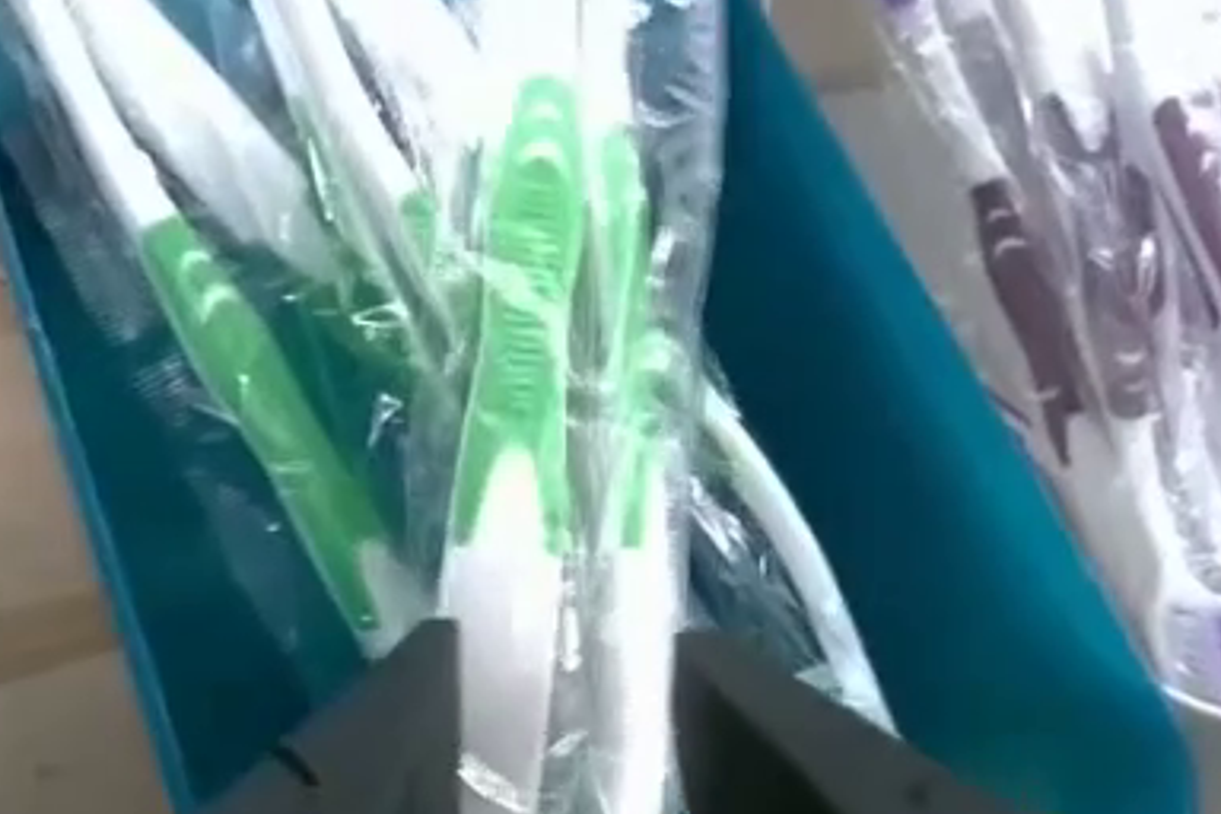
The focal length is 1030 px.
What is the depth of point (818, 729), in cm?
7.8
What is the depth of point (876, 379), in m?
0.162
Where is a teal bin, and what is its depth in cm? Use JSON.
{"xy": [1022, 697], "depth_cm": 15.0}
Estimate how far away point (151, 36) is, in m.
0.138
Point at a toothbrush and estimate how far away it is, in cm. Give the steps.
Position in the image: (507, 519)
Opposite edges: (455, 489), (570, 493)
Size in pixels = √((570 − 455)² + (493 − 489)²) = 115 px
Actual size ≈ 1.4 cm
Distance from the camera = focal length × actual size / size in pixels = 1030 × 1.4 / 115 = 12.5 cm
